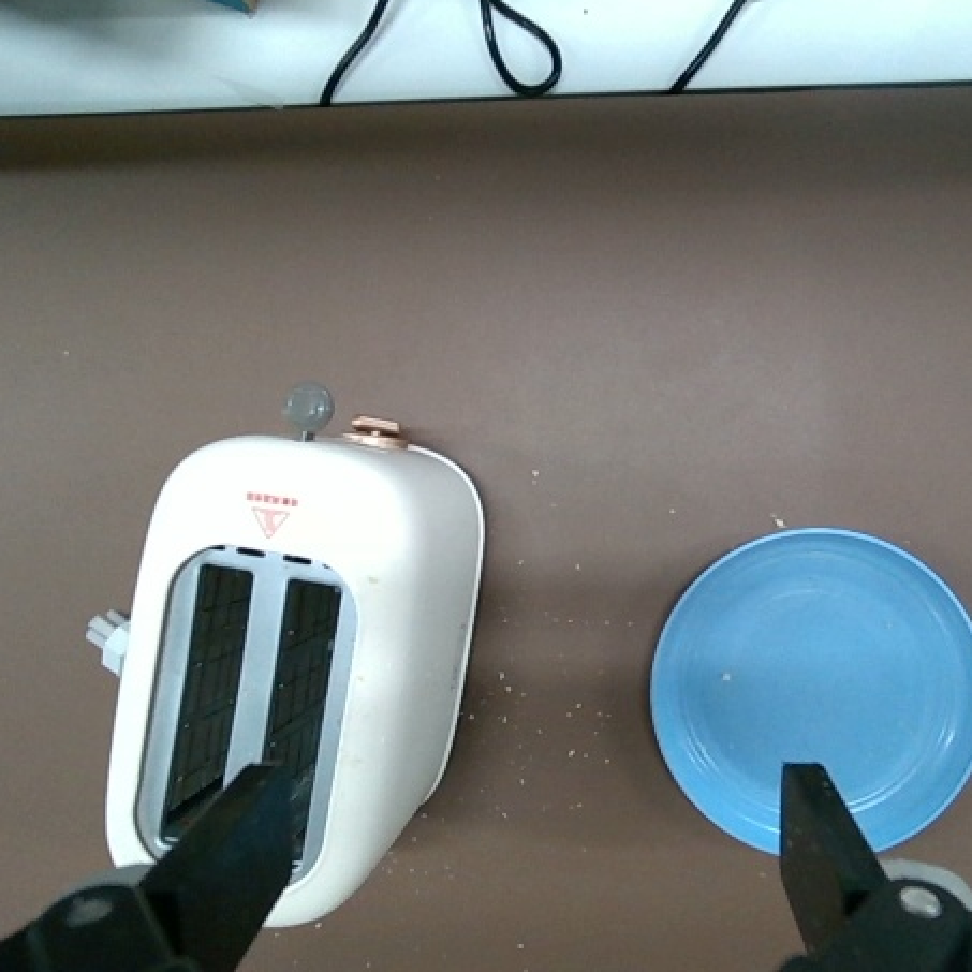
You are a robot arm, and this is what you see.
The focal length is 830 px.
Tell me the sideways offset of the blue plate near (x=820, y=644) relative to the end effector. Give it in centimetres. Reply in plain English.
The sideways correction needed to align the end effector with the blue plate near (x=820, y=644) is 15 centimetres to the right.
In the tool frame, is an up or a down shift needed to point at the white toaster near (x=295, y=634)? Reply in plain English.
To aim directly at the white toaster near (x=295, y=634), the end effector must shift, in its own frame, down.
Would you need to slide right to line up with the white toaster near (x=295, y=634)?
Nope.
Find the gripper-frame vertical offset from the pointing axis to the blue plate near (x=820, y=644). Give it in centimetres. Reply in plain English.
For the arm to point straight at the blue plate near (x=820, y=644), its up/down shift in the gripper frame is 8 centimetres down.
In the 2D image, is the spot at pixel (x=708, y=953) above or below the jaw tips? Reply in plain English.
In the 2D image, the spot at pixel (x=708, y=953) is below the jaw tips.
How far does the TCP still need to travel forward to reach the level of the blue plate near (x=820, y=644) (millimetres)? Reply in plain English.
Moving straight along its axis, the tool tip reaches the level of the blue plate near (x=820, y=644) after 337 millimetres.
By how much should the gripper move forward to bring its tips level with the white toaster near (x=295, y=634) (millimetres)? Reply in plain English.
The approach depth from the fingertips to the white toaster near (x=295, y=634) is about 212 millimetres.
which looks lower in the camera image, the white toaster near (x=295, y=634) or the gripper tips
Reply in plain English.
In the camera image, the gripper tips appear lower than the white toaster near (x=295, y=634).
